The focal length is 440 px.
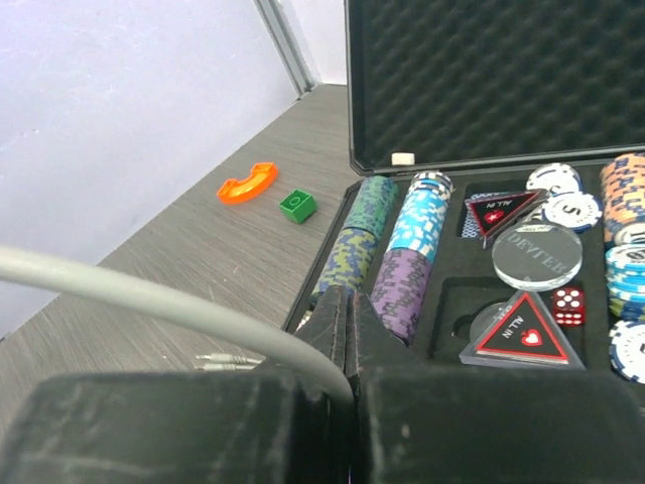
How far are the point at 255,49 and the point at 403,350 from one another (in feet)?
2.63

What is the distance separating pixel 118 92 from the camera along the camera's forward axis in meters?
0.68

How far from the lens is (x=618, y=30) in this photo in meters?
0.34

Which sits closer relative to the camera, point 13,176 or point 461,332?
point 461,332

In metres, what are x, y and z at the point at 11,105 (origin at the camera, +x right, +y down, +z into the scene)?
(-0.408, -0.180, 0.605)

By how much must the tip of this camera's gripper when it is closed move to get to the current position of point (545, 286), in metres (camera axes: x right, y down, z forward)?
(0.134, 0.009, 0.119)

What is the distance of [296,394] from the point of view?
3.9 centimetres

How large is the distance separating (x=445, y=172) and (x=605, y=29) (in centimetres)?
17.1

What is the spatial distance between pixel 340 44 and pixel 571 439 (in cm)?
77.5

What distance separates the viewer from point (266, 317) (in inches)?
17.04

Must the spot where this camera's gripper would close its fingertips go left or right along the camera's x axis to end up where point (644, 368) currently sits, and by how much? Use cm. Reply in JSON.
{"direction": "right", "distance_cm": 16.3}

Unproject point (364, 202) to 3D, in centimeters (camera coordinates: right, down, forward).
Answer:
(3.8, -3.5, 38.5)

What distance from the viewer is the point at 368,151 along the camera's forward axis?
45.2 cm

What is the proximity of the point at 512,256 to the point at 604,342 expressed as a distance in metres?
0.08

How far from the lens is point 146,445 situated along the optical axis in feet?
0.10

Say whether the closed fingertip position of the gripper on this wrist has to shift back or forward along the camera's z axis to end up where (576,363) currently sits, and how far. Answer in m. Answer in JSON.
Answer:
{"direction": "forward", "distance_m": 0.085}

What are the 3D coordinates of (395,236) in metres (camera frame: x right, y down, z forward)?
(0.058, -0.004, 0.339)

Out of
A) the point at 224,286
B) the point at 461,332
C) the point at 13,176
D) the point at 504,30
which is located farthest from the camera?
the point at 13,176

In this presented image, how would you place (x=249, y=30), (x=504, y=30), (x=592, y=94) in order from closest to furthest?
1. (x=592, y=94)
2. (x=504, y=30)
3. (x=249, y=30)

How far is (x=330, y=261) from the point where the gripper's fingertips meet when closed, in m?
0.20

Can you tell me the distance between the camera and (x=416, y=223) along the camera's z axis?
13.32 inches

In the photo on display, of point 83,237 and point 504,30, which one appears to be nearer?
point 504,30

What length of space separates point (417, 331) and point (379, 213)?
124mm

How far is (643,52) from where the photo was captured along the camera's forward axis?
32.6cm

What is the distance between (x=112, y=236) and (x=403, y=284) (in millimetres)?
592

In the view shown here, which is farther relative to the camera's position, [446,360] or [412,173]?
[412,173]

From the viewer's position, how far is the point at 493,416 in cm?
3.1
